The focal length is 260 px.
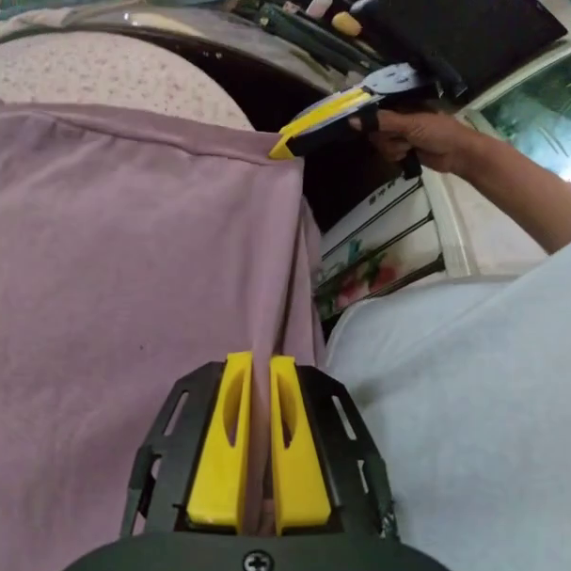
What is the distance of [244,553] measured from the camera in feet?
0.111

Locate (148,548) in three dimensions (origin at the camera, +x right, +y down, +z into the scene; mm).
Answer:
(-29, 53, 31)

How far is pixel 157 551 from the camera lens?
0.102 feet

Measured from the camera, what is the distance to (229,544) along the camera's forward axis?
0.036 m

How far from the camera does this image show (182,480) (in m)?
0.054

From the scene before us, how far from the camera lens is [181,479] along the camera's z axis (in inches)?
2.15

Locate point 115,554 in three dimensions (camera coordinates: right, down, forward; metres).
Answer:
(-0.036, 0.054, 0.028)

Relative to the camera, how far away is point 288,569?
0.031 meters

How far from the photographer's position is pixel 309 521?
0.048m

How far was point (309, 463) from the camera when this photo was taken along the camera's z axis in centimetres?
6.4

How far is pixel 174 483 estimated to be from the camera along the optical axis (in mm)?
53

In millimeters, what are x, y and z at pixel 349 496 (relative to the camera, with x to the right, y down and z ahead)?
(19, 54, 54)
